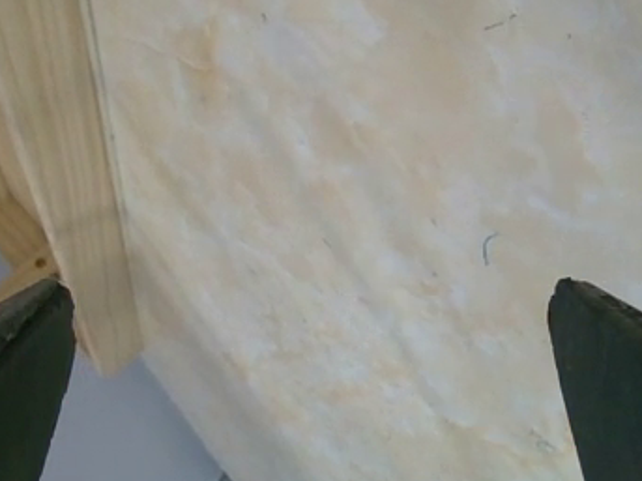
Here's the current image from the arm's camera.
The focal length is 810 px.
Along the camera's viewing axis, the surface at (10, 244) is 841 millimeters out.
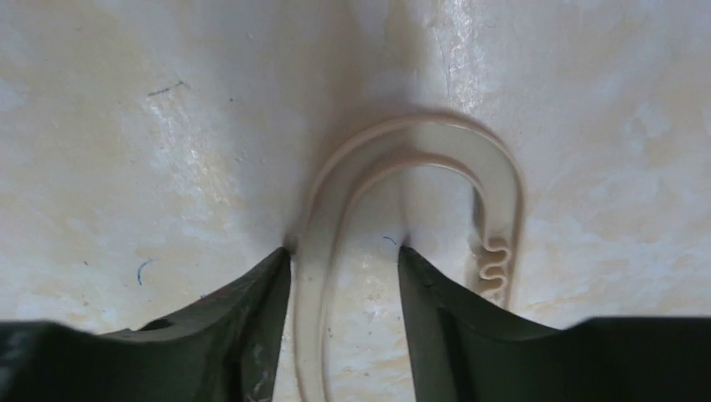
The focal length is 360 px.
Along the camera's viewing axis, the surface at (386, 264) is 154 millimeters out.
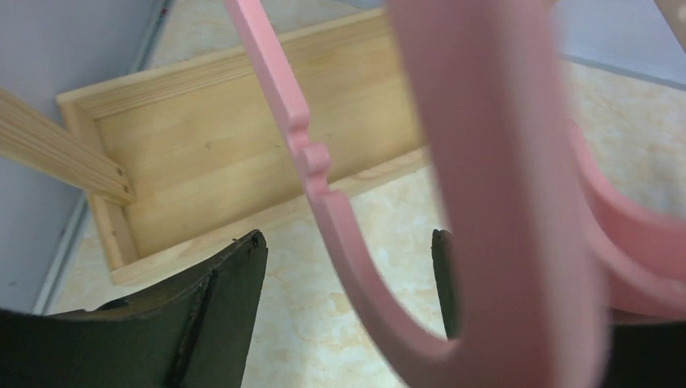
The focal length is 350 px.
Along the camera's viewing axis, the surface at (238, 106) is 481 millimeters out.
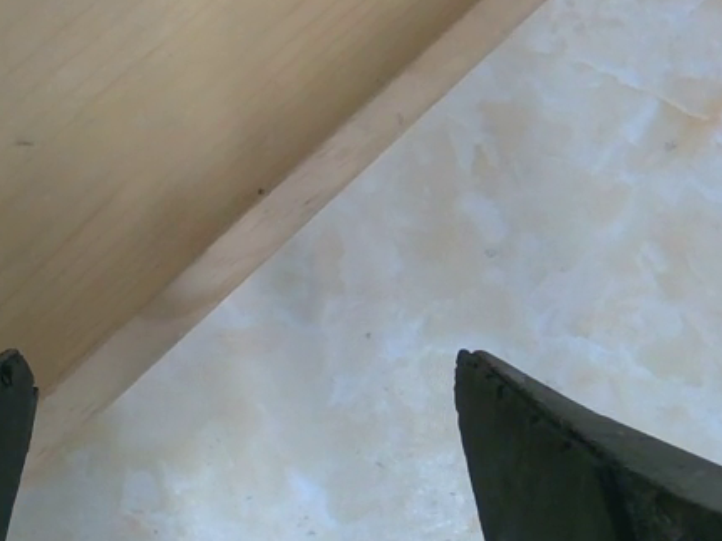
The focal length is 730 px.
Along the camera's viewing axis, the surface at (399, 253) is 303 millimeters out.
